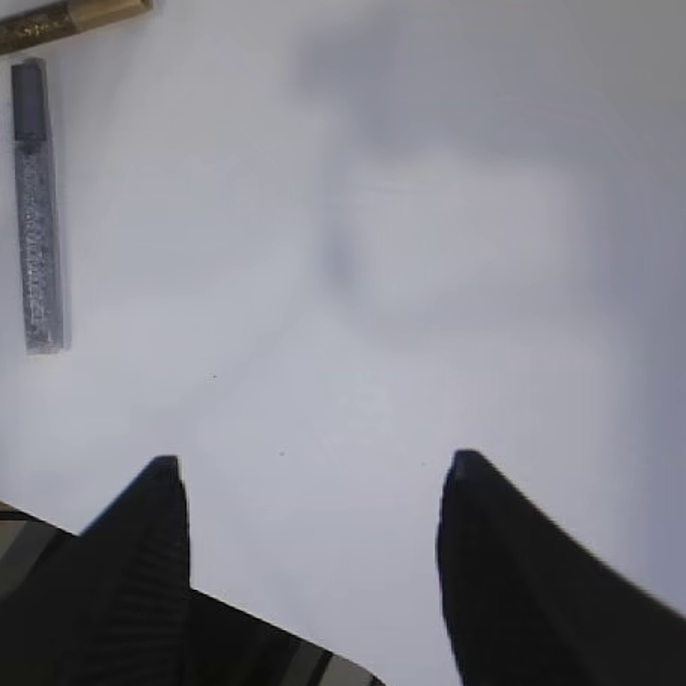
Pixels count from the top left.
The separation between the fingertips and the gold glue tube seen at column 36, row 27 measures 28 centimetres.
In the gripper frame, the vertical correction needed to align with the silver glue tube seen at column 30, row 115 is 2 centimetres up.
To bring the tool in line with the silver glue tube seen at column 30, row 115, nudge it left.
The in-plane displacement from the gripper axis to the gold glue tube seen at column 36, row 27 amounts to 11 centimetres left and 5 centimetres up.
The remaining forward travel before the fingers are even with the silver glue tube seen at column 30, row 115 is 25 centimetres.
